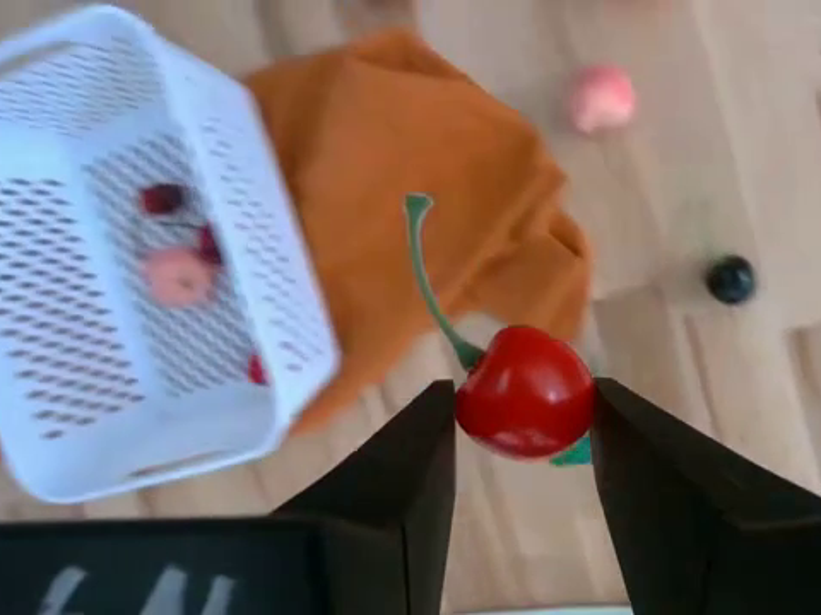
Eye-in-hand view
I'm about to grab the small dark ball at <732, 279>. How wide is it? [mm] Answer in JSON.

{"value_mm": 26}

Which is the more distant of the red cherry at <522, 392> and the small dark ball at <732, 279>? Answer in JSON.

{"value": "small dark ball"}

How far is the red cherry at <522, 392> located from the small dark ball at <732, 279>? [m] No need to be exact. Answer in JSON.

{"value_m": 0.21}

